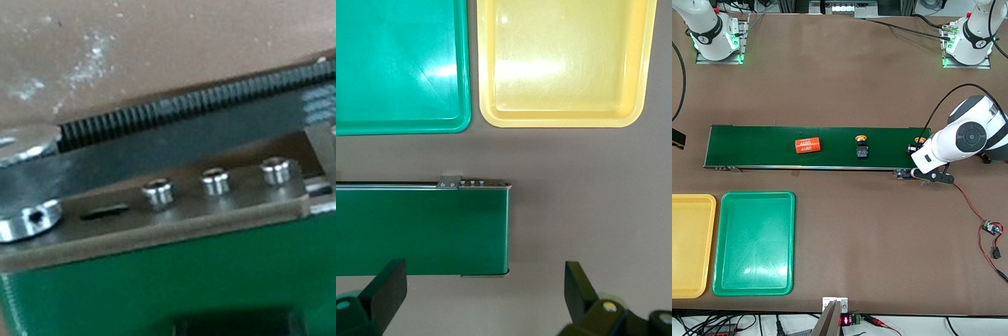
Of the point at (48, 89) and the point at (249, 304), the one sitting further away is the point at (48, 89).
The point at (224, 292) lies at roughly 162 mm from the camera.
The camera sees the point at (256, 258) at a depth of 159 mm.
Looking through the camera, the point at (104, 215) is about 165 mm away.
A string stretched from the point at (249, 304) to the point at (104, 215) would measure 41 mm.
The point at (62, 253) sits 161 mm from the camera.
